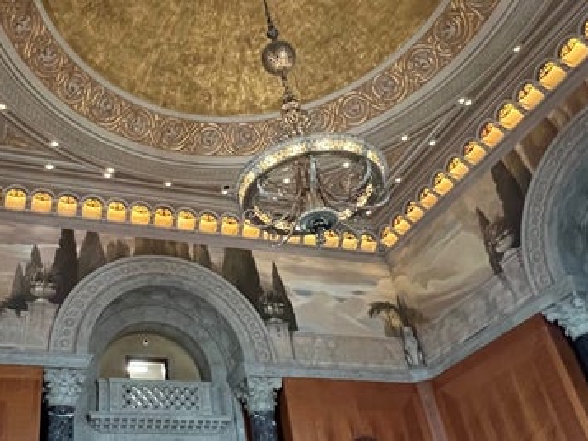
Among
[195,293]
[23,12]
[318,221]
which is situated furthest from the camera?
[195,293]

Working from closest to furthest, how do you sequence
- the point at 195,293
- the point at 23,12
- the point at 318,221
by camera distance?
the point at 318,221 → the point at 23,12 → the point at 195,293

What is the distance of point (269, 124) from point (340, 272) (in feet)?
9.52

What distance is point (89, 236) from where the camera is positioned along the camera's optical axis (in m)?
9.04

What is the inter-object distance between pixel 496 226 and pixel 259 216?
4.52m

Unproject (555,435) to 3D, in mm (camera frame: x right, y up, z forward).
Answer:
(3147, -2638, 7962)

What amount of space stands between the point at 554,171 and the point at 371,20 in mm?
3560

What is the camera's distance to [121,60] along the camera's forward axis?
9.13 m

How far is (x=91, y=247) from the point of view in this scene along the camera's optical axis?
29.3 feet

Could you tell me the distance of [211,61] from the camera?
9875 millimetres

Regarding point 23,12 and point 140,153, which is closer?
point 23,12

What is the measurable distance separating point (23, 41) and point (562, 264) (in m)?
7.81

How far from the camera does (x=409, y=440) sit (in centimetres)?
935

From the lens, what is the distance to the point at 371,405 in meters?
9.40

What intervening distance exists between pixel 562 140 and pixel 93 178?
6.85m

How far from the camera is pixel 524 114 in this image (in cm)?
923

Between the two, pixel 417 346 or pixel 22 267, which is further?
pixel 417 346

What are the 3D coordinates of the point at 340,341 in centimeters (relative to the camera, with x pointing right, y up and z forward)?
(70, -195, 986)

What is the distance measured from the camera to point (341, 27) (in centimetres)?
995

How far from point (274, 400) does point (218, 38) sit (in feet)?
18.9

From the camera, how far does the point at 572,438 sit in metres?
7.77

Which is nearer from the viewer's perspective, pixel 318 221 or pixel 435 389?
pixel 318 221

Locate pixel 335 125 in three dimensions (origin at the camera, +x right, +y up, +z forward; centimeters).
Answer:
(66, 162, 1050)
